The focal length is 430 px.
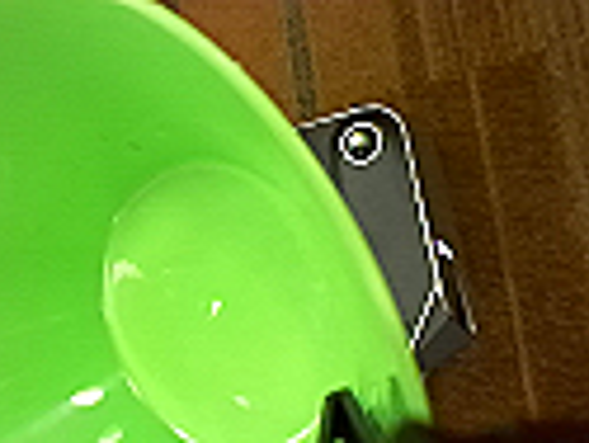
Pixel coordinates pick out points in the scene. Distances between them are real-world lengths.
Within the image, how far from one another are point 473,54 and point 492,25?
0.189ft

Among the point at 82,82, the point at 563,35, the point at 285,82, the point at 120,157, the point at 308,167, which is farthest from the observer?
the point at 285,82

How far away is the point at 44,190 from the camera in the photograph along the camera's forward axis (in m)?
0.17

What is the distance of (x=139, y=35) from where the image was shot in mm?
122

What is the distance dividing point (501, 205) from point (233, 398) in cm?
71.6

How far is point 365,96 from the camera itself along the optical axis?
87.8 centimetres

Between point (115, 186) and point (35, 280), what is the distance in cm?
5.2

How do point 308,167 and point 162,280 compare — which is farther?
point 162,280

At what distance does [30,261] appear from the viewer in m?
0.17

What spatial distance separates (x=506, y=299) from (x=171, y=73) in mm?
763

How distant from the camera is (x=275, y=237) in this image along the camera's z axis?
160 mm

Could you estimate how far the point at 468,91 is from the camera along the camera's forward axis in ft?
2.60

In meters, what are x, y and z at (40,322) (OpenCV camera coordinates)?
(-0.106, 0.042, 0.177)

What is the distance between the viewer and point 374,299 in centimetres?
10.3

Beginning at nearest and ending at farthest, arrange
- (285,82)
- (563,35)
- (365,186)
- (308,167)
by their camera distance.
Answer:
(308,167)
(365,186)
(563,35)
(285,82)

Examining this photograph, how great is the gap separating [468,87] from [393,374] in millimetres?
801

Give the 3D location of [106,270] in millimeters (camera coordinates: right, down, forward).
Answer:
(-81, 21, 182)

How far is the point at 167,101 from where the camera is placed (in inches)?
5.68

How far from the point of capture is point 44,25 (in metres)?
0.13

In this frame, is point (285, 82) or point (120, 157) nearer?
point (120, 157)

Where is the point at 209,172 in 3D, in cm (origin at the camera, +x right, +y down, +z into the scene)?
(-3.3, -2.0, 16.8)

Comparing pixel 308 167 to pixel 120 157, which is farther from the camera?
pixel 120 157

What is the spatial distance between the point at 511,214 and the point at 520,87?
22.7cm
